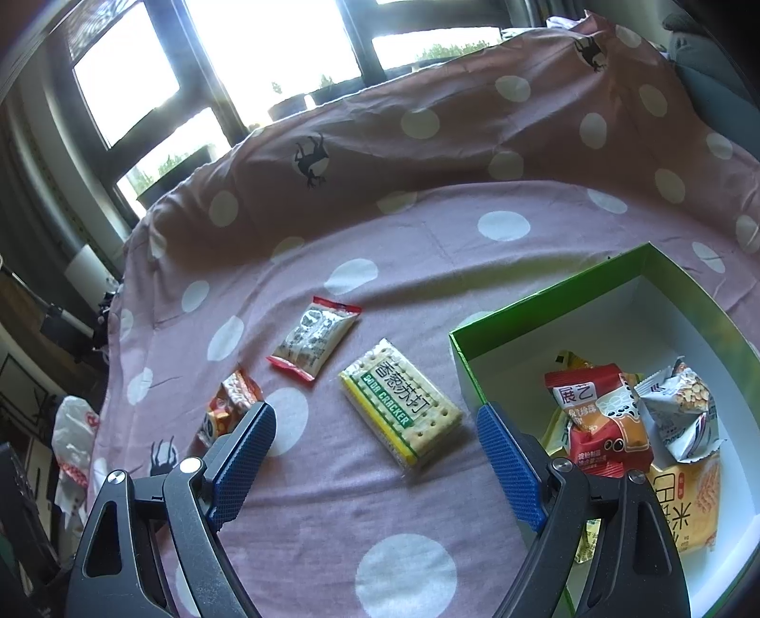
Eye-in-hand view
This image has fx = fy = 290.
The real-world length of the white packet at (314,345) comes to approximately 9cm.
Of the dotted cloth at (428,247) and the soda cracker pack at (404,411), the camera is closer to the soda cracker pack.
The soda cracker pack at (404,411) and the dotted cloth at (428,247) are 21cm apart.
